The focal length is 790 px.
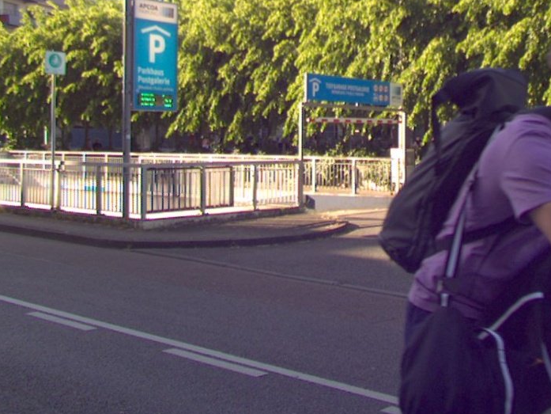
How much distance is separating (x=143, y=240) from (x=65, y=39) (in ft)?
79.5

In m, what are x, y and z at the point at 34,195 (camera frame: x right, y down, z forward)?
(-4.71, -0.25, 15.91)

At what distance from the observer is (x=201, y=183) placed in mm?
14420

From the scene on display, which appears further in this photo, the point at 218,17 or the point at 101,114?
the point at 101,114

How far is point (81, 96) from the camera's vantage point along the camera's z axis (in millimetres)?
33941

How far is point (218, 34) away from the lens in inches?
1132

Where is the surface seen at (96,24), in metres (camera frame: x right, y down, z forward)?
(-7.51, -7.47, 33.21)

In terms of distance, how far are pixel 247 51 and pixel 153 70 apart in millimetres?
14223

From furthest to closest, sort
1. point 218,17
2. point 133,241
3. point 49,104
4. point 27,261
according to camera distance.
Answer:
point 49,104 > point 218,17 > point 133,241 > point 27,261

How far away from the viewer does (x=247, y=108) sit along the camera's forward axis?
2800 centimetres

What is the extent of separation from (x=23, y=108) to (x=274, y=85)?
14.1 metres

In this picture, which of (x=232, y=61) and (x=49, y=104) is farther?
(x=49, y=104)

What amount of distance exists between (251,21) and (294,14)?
6.87 ft

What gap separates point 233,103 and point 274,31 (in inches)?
131

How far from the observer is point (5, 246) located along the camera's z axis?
1272 cm

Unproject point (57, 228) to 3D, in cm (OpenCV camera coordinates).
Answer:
(-380, 33, 1425)

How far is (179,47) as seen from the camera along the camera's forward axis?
14950mm

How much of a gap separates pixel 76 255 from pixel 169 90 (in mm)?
4218

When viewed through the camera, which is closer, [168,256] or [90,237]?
[168,256]

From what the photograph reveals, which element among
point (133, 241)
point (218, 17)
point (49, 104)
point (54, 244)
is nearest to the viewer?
point (133, 241)

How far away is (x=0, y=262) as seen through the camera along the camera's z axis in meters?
10.9

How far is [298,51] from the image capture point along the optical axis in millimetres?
26243

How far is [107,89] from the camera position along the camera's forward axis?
3303cm
